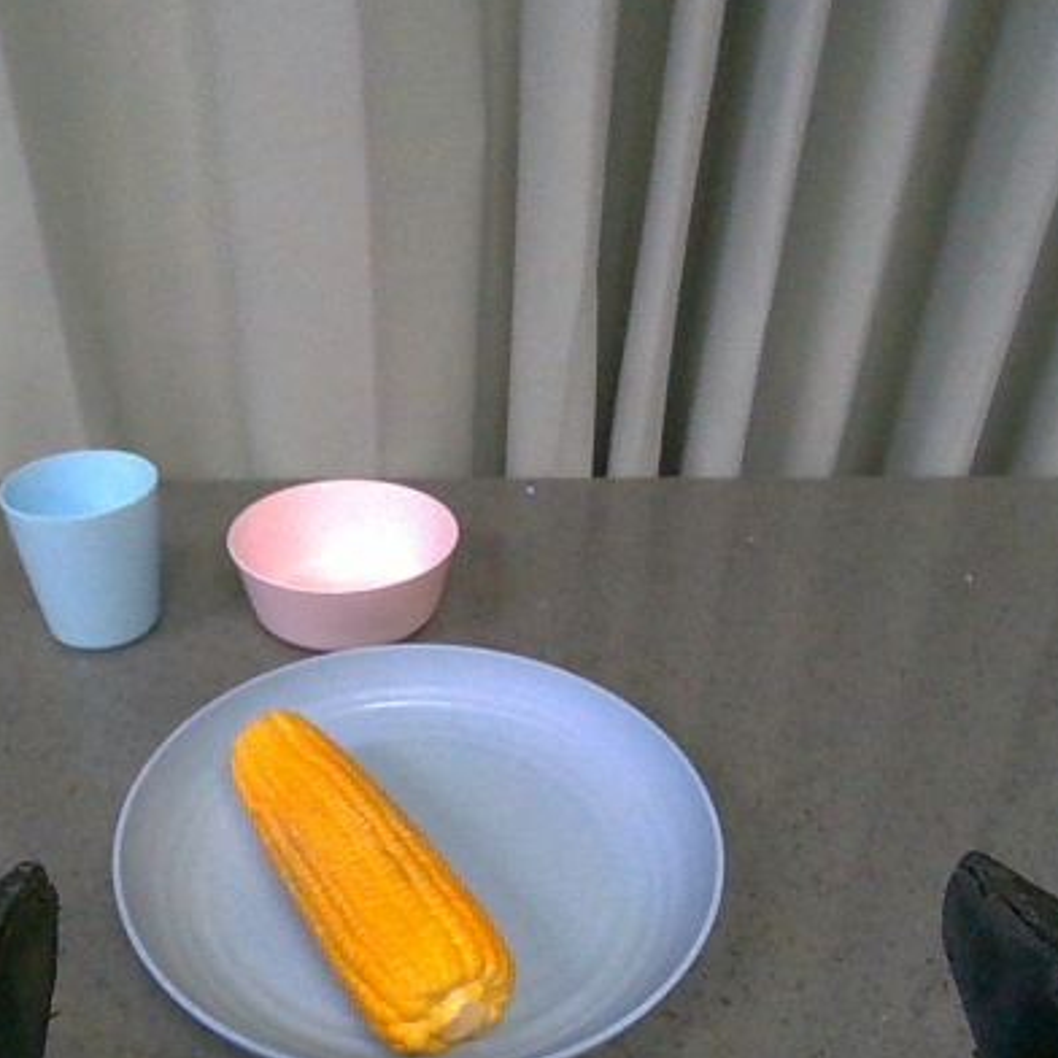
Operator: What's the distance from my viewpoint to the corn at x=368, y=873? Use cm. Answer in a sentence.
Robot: Measured from the camera, the corn at x=368, y=873 is 35.6 cm away.
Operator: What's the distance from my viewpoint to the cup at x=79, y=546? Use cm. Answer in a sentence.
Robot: Measured from the camera, the cup at x=79, y=546 is 51.2 cm away.
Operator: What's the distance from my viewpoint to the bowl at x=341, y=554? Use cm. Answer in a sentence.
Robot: Measured from the camera, the bowl at x=341, y=554 is 61.3 cm away.
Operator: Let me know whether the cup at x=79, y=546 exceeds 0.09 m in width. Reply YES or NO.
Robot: NO
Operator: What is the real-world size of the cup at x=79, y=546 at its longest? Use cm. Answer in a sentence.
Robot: The overall length of the cup at x=79, y=546 works out to 10.5 cm.
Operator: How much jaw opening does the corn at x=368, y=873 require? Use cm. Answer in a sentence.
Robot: The span of the corn at x=368, y=873 from edge to edge is 4.8 cm.
